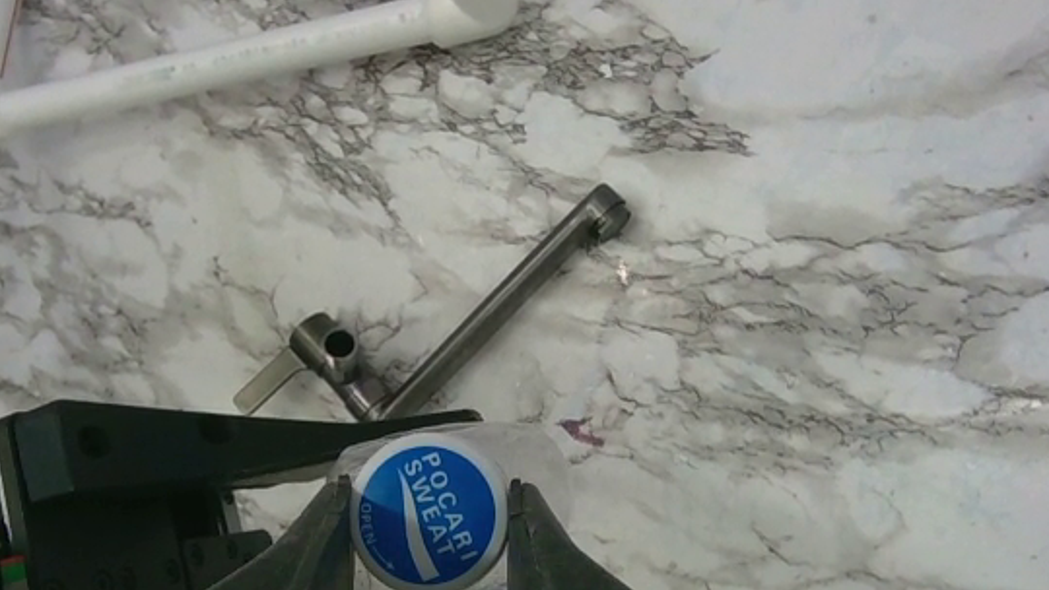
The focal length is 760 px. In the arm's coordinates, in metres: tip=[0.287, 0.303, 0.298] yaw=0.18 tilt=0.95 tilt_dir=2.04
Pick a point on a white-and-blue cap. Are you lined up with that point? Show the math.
White-and-blue cap: pixel (428, 509)
Spot straight below the gripper: (438, 501)
Offset right in the image ≈ 0.002 m
Offset up in the image ≈ 0.000 m
Image right, in the arm's axes = (cos(yaw), sin(yaw)) = (cos(0.18), sin(0.18)) = (0.984, 0.179)
Image up, in the arm's axes = (-sin(yaw), cos(yaw)) = (-0.179, 0.984)
Move = offset right × image right + offset up × image up = 0.002 × (0.984, 0.179) + 0.000 × (-0.179, 0.984) = (0.002, 0.000) m
Goal = tip + move = (0.287, 0.303) + (0.002, 0.000) = (0.289, 0.303) m
Distance to move = √(0.002² + 0.000²) = 0.002 m
Lined up (within 0.02 m)? 0.002 < 0.02, so yes
